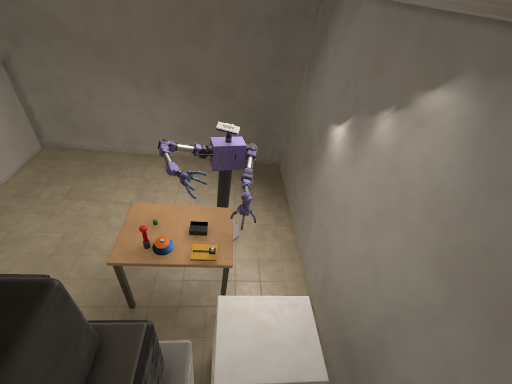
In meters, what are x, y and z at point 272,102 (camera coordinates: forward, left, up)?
(4.096, -0.270, 1.464)

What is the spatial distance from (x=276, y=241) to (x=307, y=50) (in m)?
2.779

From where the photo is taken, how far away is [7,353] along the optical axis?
21.6 cm

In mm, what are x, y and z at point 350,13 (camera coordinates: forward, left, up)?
(2408, -908, 1716)

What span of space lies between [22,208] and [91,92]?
1889mm

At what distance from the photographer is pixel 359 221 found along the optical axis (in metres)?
2.026

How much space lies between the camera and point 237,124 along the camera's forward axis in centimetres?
430.7

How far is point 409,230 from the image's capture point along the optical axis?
1.495 m

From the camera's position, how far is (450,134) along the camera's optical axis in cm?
126.7

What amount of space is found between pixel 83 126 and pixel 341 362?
4832mm

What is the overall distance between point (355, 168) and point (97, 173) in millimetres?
3845

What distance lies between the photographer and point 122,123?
13.635ft

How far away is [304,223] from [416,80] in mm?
2112

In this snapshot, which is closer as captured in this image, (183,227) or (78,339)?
(78,339)

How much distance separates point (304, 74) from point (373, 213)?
265.9cm

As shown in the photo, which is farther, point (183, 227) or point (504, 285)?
point (183, 227)

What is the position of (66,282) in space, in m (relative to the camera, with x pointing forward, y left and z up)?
(2.641, 1.998, -0.954)

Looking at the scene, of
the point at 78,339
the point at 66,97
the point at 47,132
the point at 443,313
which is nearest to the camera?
the point at 78,339

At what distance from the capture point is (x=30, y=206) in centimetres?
331.3

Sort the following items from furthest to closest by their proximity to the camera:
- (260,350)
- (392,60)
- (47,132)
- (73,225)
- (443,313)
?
(47,132) > (73,225) > (392,60) > (260,350) > (443,313)

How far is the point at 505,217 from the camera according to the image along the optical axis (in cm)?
100.2

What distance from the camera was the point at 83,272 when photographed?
274.8 cm
